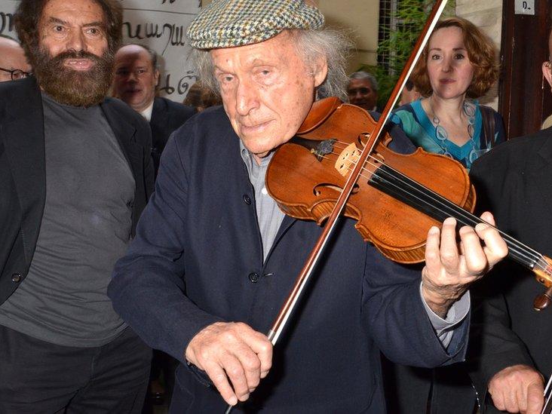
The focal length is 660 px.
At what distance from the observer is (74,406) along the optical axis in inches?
100

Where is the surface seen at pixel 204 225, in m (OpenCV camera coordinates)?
(-0.18, 0.05, 1.70)

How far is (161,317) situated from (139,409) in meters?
1.43

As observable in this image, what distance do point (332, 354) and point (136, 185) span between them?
4.52 feet

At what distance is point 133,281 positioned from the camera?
161cm

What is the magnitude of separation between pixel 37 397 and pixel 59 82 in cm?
120

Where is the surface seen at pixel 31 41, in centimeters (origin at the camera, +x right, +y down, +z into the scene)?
(-103, -70, 281)

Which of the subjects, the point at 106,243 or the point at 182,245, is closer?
the point at 182,245

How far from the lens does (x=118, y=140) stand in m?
2.74

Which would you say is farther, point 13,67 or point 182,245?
point 13,67

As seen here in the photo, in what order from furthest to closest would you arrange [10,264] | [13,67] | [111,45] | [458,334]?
[13,67] > [111,45] > [10,264] > [458,334]

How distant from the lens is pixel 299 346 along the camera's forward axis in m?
1.61

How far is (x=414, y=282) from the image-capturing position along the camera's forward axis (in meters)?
1.55

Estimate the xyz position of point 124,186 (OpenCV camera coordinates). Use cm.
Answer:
(-60, -8, 264)

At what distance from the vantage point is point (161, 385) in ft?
15.3

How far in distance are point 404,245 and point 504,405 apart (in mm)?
708

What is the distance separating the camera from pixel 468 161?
321cm

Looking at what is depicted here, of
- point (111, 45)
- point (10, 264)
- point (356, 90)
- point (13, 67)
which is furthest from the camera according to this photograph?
point (356, 90)

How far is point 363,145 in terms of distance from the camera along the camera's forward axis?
1743 millimetres

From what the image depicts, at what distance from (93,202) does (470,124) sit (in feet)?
6.44

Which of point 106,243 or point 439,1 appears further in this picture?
point 106,243

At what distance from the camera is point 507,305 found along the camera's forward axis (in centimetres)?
213

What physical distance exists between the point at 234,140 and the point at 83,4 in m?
1.32
